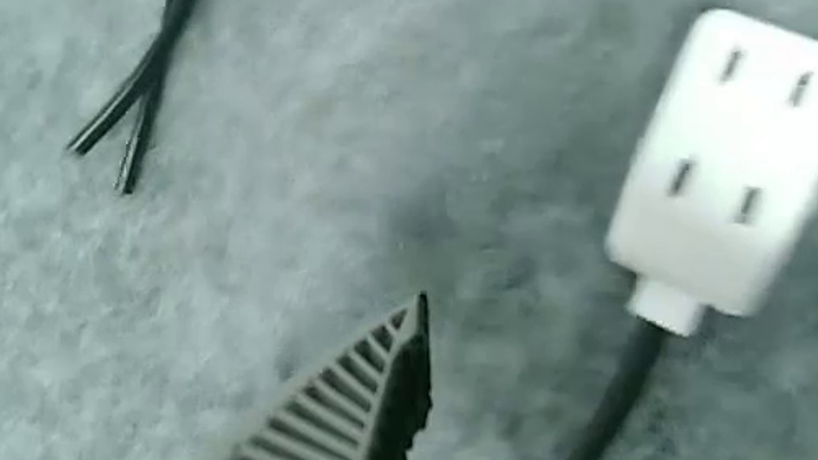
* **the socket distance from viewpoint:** 5.1 in
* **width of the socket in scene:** 1.2 in
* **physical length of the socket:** 2.2 in
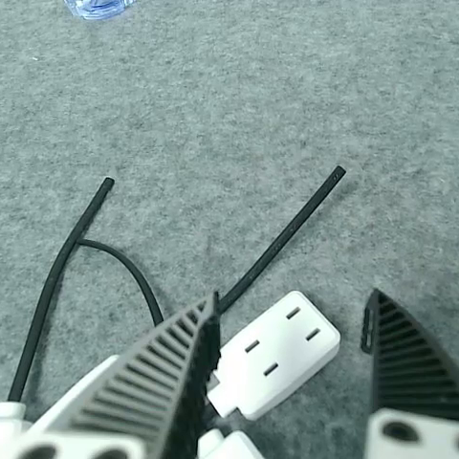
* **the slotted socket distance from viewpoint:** 6.8 in
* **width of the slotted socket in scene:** 1.3 in
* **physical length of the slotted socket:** 2.2 in
